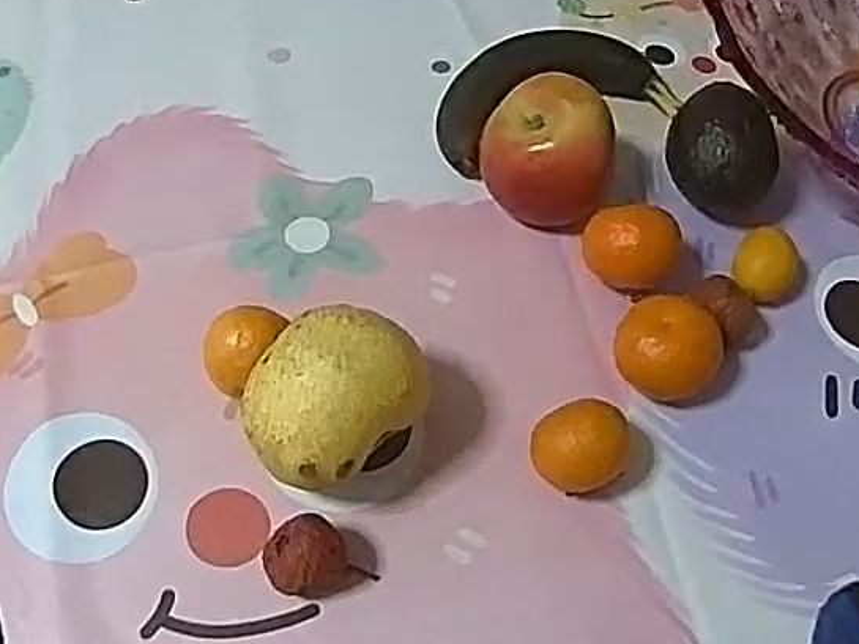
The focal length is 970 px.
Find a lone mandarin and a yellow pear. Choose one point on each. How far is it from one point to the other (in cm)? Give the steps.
Lone mandarin: at (580, 446), depth ≈ 36.4 cm
Yellow pear: at (336, 402), depth ≈ 33.9 cm
Offset in the image plane ≈ 9.3 cm
Depth offset = 36.4 − 33.9 = 2.5 cm
Straight-line distance = √(offset in the image plane² + depth offset²) = √(9.3² + 2.5²) = 9.6 cm
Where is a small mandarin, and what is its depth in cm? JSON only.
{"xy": [241, 347], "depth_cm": 38.0}
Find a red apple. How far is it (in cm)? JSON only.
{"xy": [549, 150], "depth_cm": 42.2}
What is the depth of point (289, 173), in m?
0.477
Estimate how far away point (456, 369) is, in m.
0.417
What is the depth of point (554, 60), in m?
0.489
